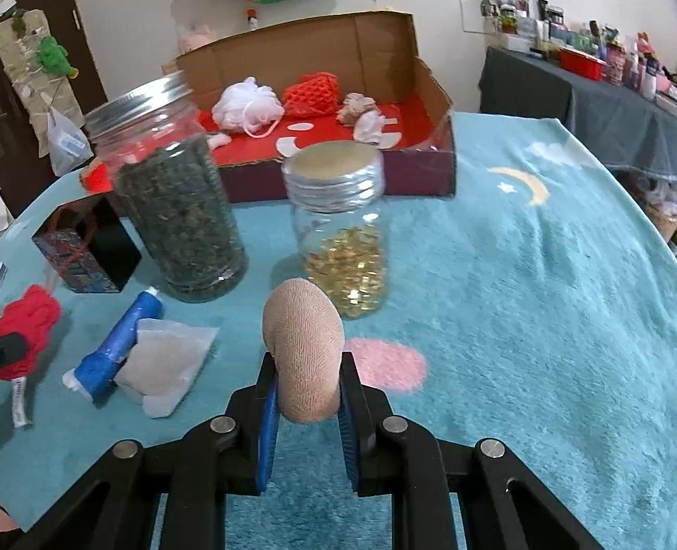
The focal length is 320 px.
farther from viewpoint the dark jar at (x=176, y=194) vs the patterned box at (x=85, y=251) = The patterned box
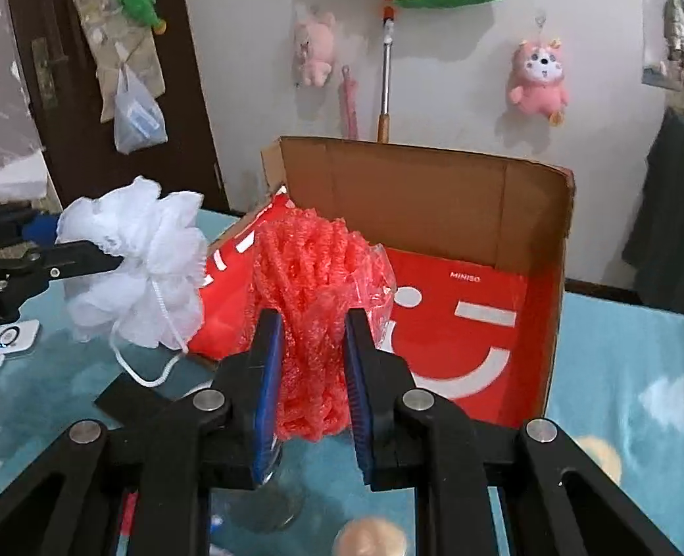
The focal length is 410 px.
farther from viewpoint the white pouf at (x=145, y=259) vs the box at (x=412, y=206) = The box
